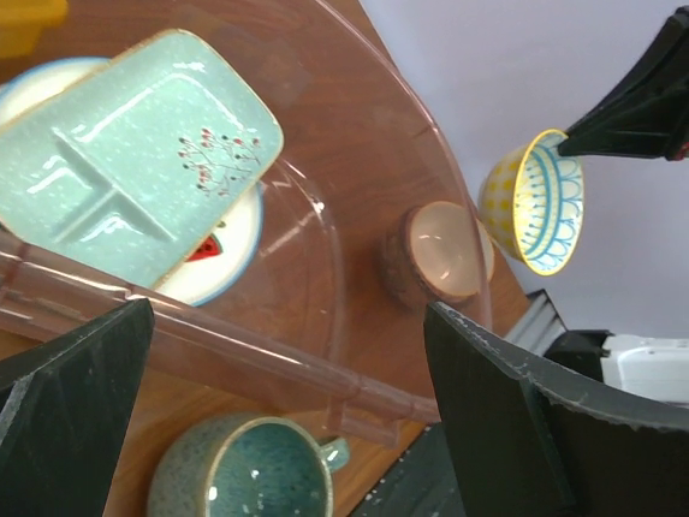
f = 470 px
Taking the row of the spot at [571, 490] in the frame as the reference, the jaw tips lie above it.
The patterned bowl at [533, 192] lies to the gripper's right.
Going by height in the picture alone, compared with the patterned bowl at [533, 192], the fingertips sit lower.
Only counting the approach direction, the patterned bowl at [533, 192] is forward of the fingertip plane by 22.5 cm.
